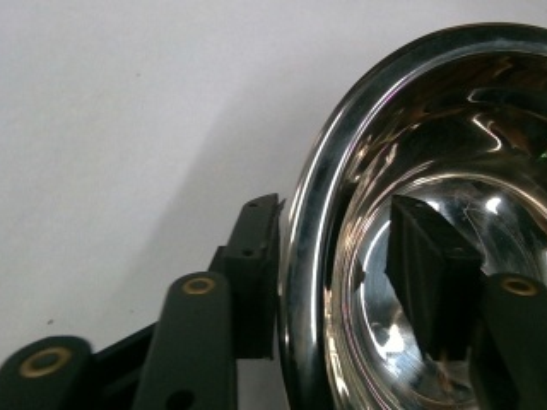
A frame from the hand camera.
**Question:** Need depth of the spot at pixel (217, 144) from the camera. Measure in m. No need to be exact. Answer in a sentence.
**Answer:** The spot at pixel (217, 144) is at a depth of 0.12 meters.

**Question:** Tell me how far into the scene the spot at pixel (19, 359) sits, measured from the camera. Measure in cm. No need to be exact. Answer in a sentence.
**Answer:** From the lens, the spot at pixel (19, 359) is about 5 centimeters away.

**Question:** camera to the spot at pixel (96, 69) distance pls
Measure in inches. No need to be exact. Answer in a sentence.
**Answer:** The spot at pixel (96, 69) has a depth from the camera of 5 inches.

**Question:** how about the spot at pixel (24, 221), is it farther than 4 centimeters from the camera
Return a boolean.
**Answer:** true

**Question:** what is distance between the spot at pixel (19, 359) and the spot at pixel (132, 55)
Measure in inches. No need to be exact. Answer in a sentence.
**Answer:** distance from the spot at pixel (19, 359) to the spot at pixel (132, 55) is roughly 4 inches

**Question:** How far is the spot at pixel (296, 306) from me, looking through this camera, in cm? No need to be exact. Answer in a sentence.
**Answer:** The depth of the spot at pixel (296, 306) is 6 centimeters.

